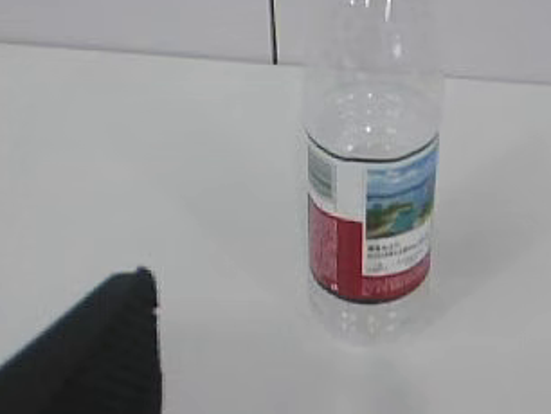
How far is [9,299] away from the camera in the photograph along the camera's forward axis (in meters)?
0.504

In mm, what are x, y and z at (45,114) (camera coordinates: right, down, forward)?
(-157, -65, 634)

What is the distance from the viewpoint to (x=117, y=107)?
2.095ft

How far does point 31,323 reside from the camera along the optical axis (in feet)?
1.605

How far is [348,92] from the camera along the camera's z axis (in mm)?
371

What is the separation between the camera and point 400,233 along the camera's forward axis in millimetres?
409

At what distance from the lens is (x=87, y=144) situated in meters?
0.607

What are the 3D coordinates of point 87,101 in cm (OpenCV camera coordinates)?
(-13.2, -7.6, 64.6)

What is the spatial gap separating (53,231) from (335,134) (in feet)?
0.750

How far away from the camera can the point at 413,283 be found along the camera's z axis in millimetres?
437

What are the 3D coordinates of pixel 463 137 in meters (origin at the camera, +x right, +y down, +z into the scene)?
(0.128, -0.047, 0.594)

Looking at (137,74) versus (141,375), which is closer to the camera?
(141,375)

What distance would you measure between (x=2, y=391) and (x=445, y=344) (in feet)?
1.280

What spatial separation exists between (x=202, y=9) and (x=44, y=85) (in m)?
0.126

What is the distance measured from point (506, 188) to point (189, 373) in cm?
22.9

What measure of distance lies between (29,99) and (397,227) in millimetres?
344

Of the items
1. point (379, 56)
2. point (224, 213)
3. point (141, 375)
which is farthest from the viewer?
point (224, 213)

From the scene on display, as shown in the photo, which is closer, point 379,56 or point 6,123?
point 379,56

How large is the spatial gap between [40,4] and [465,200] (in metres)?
0.365

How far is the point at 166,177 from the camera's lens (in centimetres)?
57.7

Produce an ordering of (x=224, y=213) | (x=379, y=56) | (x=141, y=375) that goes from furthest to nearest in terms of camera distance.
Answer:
(x=224, y=213) → (x=379, y=56) → (x=141, y=375)

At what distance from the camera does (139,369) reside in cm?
11.2
